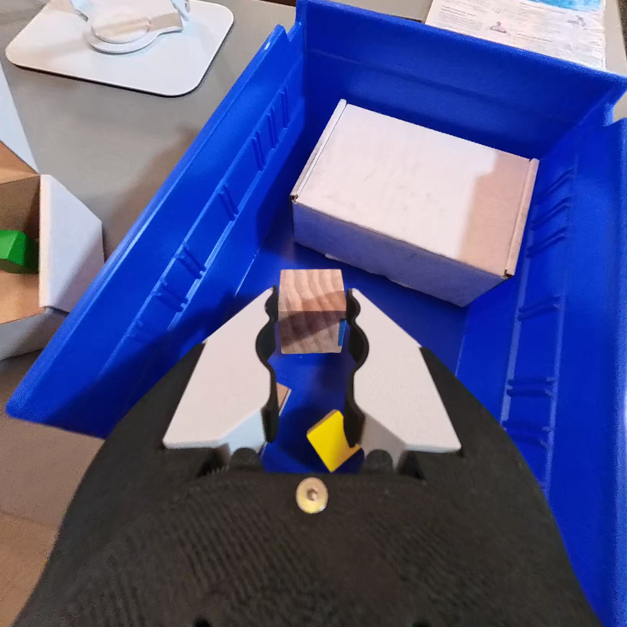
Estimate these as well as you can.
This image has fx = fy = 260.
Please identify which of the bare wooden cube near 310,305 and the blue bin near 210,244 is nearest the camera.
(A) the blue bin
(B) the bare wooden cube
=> (B) the bare wooden cube
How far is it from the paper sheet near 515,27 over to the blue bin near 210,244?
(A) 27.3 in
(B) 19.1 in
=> (B) 19.1 in
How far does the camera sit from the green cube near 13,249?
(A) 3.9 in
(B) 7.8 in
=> (B) 7.8 in
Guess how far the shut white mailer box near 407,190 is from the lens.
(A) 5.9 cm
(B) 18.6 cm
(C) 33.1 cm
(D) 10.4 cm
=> (B) 18.6 cm
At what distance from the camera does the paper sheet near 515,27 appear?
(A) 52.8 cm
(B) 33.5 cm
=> (B) 33.5 cm
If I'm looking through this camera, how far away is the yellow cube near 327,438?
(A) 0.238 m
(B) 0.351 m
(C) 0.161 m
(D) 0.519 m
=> (C) 0.161 m
